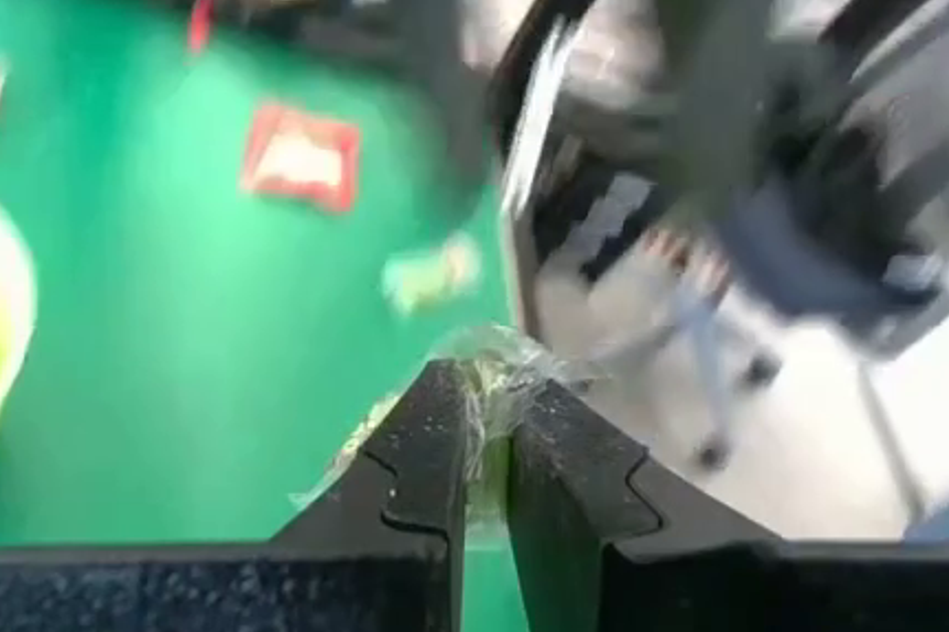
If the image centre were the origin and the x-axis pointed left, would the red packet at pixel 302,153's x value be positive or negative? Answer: positive
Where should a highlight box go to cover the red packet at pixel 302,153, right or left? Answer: left
